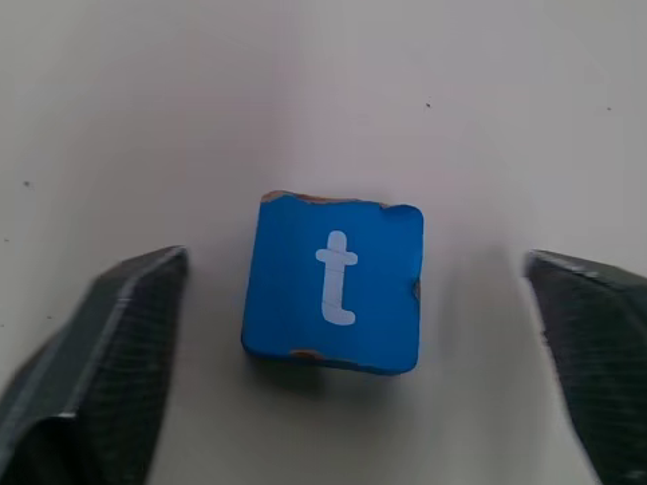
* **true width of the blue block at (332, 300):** 31 mm.
